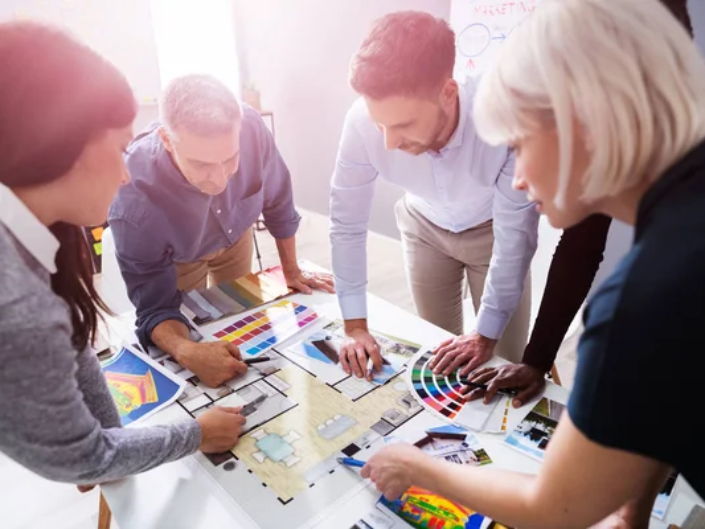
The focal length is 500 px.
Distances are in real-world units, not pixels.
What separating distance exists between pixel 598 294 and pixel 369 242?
3250 mm

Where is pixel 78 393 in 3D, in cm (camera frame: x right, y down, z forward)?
(-37, 17, 68)

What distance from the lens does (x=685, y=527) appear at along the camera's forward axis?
77 centimetres

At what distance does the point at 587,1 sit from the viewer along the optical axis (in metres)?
0.52

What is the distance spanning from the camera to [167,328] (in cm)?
125

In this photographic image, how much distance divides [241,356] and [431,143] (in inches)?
27.1

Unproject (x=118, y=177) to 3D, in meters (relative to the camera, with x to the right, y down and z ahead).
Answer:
(-0.36, -0.13, 0.78)

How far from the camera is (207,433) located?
0.91 m

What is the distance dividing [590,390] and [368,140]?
0.94 meters

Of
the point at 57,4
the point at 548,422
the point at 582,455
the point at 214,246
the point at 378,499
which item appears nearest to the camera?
the point at 582,455

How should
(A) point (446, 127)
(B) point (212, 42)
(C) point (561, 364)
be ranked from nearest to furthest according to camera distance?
1. (A) point (446, 127)
2. (C) point (561, 364)
3. (B) point (212, 42)

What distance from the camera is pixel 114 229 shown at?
1.31 meters

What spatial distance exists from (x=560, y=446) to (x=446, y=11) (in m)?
2.76

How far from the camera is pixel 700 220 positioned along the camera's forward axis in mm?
435

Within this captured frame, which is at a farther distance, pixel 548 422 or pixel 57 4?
pixel 57 4

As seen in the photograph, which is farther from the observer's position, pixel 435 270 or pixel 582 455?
pixel 435 270

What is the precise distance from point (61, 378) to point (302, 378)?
56 cm

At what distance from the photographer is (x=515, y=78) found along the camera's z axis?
1.78ft

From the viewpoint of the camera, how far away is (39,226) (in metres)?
0.68

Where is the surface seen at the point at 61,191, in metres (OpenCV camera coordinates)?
(-0.42, -0.10, 0.72)

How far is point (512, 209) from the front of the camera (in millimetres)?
1220

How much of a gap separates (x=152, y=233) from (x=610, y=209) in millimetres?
1111
